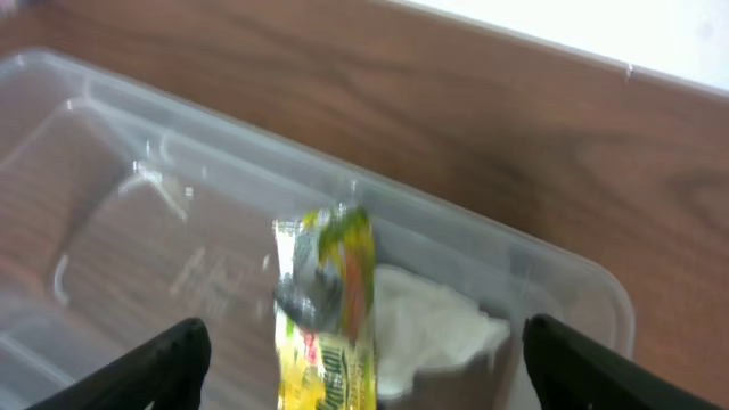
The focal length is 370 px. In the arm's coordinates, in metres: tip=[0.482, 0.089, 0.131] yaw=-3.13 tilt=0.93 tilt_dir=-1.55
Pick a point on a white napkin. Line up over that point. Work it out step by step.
White napkin: pixel (436, 330)
Spot straight below the gripper: (365, 364)
Offset right in the picture ≈ 0.039 m
Offset up in the picture ≈ 0.020 m
Picture right, in the arm's axes = (cos(yaw), sin(yaw)) = (cos(-3.13), sin(-3.13)) = (-1.000, -0.012)
Picture up, in the arm's axes = (-sin(yaw), cos(yaw)) = (0.012, -1.000)
Move = offset right · picture right + offset up · picture up = 0.039 · (-1.000, -0.012) + 0.020 · (0.012, -1.000) = (-0.039, -0.020) m
Target = tip + move = (0.482, 0.089) + (-0.039, -0.020) = (0.443, 0.069) m
Distance to move = √((-0.039)² + (-0.020)²) = 0.044 m
Already lined up (within 0.02 m)? 0.044 ≥ 0.02, so no
